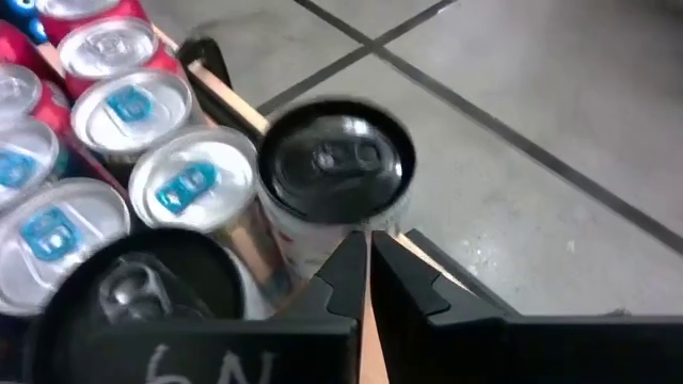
the black-topped can at pixel 336,160 to the spot at 483,210 straight line	1.28 m
the spot at 660,336 to the spot at 375,292 straight line	0.06 m
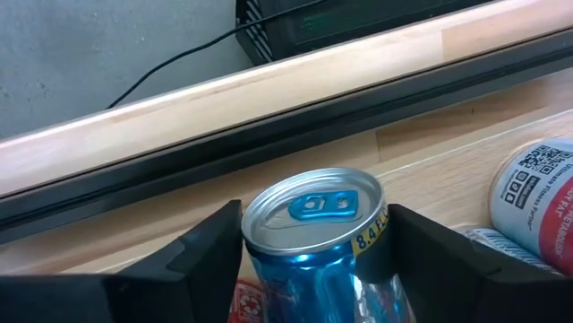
the spot at 487,64 to the spot at 357,201 straight line	0.12 m
the slim blue can at pixel 312,242 to the spot at 283,193 straight line	0.03 m
